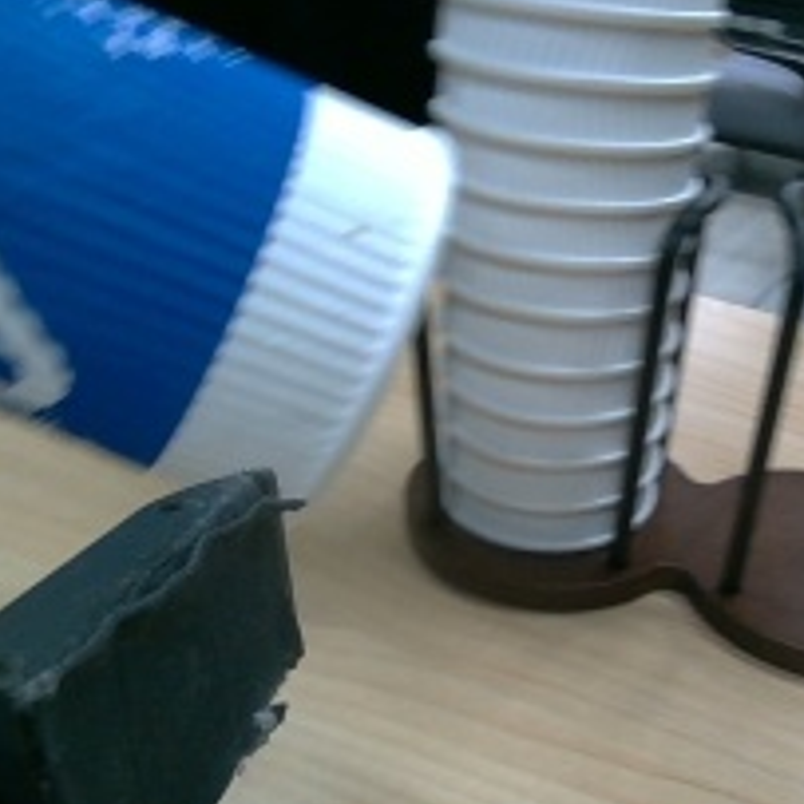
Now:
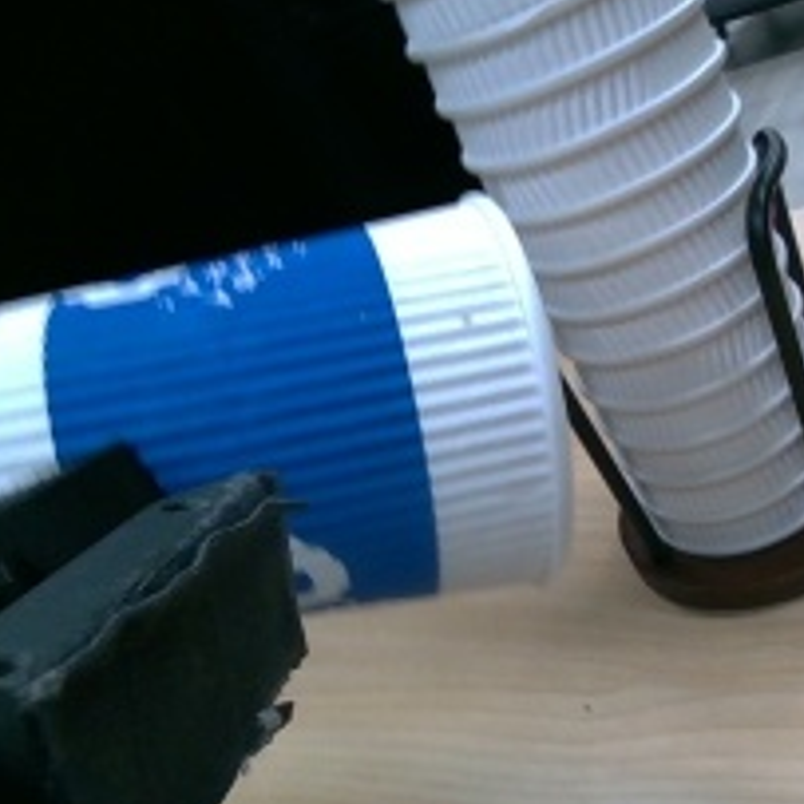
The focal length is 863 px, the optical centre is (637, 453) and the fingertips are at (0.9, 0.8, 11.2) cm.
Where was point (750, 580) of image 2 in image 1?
[511, 575]
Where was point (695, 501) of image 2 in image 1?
[493, 476]
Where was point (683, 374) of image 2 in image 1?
[541, 346]
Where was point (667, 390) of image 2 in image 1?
[519, 354]
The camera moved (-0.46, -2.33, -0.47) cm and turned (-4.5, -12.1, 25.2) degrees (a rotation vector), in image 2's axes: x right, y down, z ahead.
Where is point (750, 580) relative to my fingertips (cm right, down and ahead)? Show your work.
Match in image 1: (511, 575)
Lens distortion: small
Without the rotation = (511, 575) rotated by (4.5, 12.1, -25.2) degrees = (737, 510)
Disparity in y = 510 - 580 = -70 px
Pixels from centre = 510 - 453 = 57 px
Depth = (focal length × move down - pixels from centre × move ahead) / disparity = (863 × (-2.33) - 57 × (-0.47)) / (-70) = (-2010.79 - (-26.79)) / (-70) = -1984 / (-70) = 28.3 cm
Right of the camera = (x - centre x) × depth / focal length = (750 - 637) × 28.3 / 863 = 3.7 cm
Down from the camera = (y - centre y) × depth / focal length = (580 - 453) × 28.3 / 863 = 4.2 cm
Offset = (right, down, depth) - fingertips = (3.7, 4.2, 28.3) - (0.9, 0.8, 11.2) = (2.8, 3.4, 17.1) cm
Between the fingers? no
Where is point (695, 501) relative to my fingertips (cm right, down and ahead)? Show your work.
Match in image 1: (493, 476)
Lens distortion: small
Without the rotation = (493, 476) rotated by (4.5, 12.1, -25.2) degrees = (679, 429)
Disparity in y = 429 - 501 = -72 px
Pixels from centre = 429 - 453 = -24 px
Depth = (focal length × move down - pixels from centre × move ahead) / disparity = (863 × (-2.33) - (-24) × (-0.47)) / (-72) = (-2010.79 - 11.28) / (-72) = -2022.07 / (-72) = 28.1 cm
Right of the camera = (x - centre x) × depth / focal length = (695 - 637) × 28.1 / 863 = 1.9 cm
Down from the camera = (y - centre y) × depth / focal length = (501 - 453) × 28.1 / 863 = 1.6 cm
Offset = (right, down, depth) - fingertips = (1.9, 1.6, 28.1) - (0.9, 0.8, 11.2) = (1.0, 0.8, 16.9) cm
Between the fingers? no
